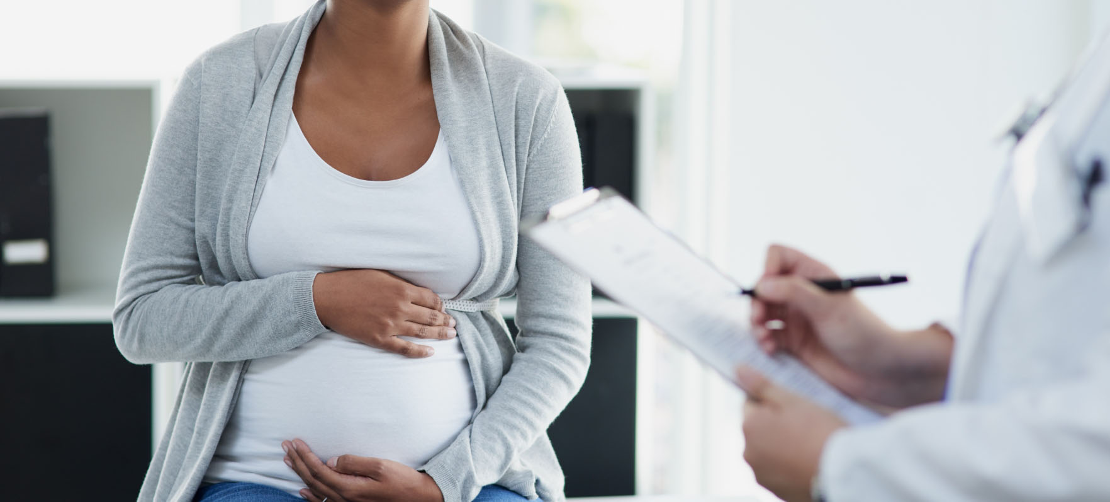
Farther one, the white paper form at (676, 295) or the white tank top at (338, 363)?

The white tank top

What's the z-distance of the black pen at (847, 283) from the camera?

105.3 cm

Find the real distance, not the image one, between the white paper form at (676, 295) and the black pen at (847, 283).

13.8 cm

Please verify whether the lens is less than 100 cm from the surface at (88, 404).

No

